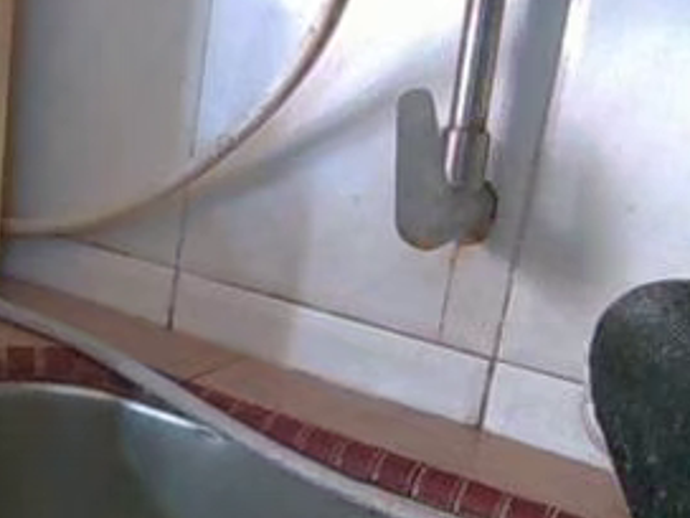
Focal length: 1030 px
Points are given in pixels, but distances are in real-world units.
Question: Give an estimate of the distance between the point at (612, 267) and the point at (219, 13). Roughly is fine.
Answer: Around 25 centimeters.

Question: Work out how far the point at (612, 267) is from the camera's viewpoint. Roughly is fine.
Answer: It's about 50 centimeters away.

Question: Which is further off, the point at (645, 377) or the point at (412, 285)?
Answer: That's the point at (412, 285).

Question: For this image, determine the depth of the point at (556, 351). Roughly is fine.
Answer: 52 centimeters.

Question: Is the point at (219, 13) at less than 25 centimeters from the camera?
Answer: nope

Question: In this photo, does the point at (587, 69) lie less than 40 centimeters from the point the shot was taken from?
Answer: nope

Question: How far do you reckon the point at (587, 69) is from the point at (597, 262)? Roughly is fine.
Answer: approx 9 centimeters

